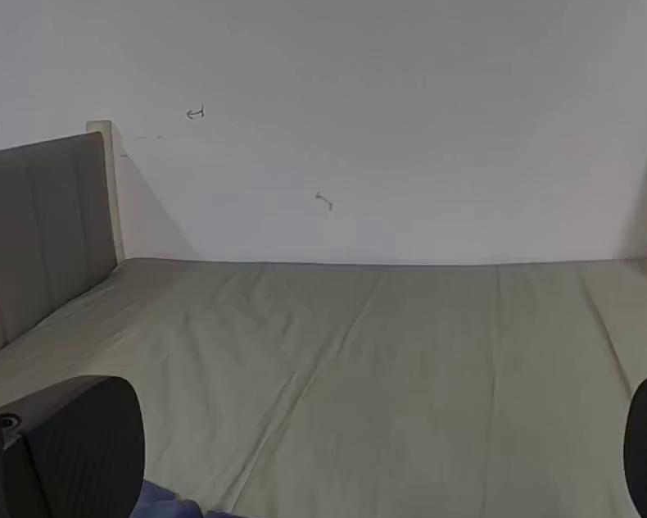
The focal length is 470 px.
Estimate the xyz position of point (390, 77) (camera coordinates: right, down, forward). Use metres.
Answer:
(0.157, -0.434, 1.049)

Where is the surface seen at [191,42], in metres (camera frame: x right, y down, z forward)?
(-0.354, -0.538, 1.077)

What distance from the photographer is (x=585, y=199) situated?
109.1 cm

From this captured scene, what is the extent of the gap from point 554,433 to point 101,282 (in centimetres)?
106.2

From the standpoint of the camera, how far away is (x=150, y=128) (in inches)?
46.02

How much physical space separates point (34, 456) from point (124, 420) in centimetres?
2.9

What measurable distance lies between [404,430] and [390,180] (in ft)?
2.254

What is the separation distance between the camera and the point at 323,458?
1.851 feet

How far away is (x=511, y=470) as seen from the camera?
0.509m

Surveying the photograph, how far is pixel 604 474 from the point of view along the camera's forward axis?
0.468 meters

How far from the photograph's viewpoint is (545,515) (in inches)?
17.09

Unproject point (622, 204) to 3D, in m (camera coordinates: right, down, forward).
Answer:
(0.808, -0.121, 1.082)

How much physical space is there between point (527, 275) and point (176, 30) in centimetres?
108.9

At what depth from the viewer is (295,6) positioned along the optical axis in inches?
39.99

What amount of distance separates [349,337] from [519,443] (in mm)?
378

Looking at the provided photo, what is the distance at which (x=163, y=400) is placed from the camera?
0.678 metres

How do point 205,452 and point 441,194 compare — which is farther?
point 441,194

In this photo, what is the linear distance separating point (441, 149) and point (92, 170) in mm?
888

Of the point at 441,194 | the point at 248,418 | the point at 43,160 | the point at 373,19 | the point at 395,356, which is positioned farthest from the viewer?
the point at 441,194

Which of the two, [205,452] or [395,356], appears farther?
[395,356]

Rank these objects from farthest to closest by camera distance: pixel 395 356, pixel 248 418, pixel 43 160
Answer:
pixel 43 160 > pixel 395 356 > pixel 248 418

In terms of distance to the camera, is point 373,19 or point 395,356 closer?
point 395,356

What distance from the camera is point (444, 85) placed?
1.039 metres
